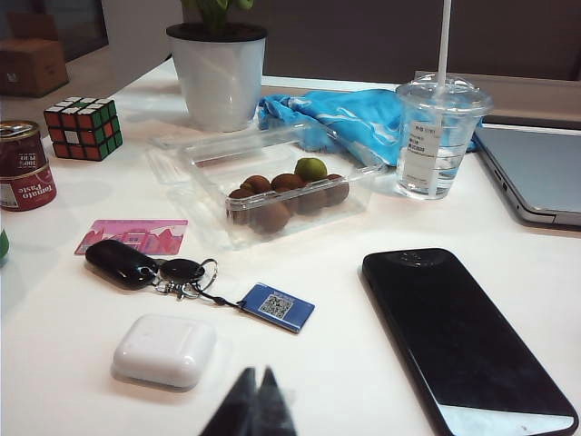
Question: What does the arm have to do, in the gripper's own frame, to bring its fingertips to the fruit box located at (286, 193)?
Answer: left 0.1 inches, down 2.6 inches, forward 9.5 inches

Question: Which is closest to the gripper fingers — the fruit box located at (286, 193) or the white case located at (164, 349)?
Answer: white case

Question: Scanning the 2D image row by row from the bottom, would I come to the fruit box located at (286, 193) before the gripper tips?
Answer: no

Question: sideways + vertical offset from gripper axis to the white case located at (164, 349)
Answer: left 2.7 inches, down 4.1 inches

